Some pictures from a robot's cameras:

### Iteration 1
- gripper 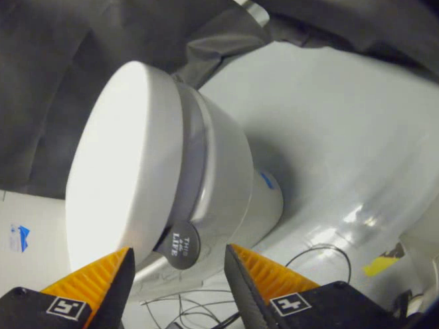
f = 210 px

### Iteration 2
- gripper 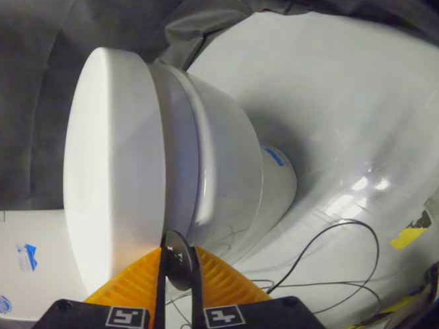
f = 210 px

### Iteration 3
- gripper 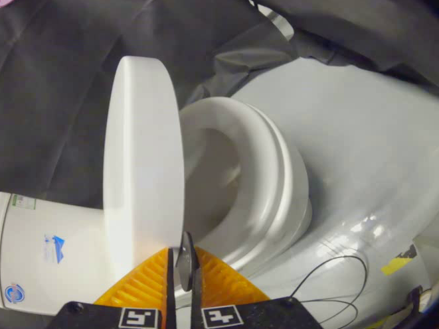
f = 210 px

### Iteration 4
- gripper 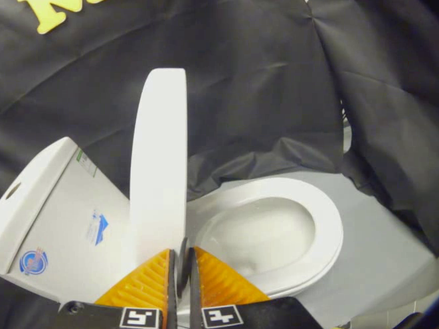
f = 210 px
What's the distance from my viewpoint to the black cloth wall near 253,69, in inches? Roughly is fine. About 34 in
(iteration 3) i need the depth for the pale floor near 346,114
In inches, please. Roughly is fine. About 24 in
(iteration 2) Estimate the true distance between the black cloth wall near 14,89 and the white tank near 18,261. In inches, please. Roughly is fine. About 29 in
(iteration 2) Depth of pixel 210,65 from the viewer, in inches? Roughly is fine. About 30 in
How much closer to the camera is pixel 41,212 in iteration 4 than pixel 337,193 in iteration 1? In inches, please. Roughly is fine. 9 in
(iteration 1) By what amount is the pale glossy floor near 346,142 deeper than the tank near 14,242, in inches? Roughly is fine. About 9 in
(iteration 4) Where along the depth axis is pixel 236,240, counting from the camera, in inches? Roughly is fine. About 18 in
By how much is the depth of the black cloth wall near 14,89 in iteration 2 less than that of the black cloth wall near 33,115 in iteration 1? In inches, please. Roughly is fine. 6 in
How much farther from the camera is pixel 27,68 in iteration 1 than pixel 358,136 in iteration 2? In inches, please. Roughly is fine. 3 in
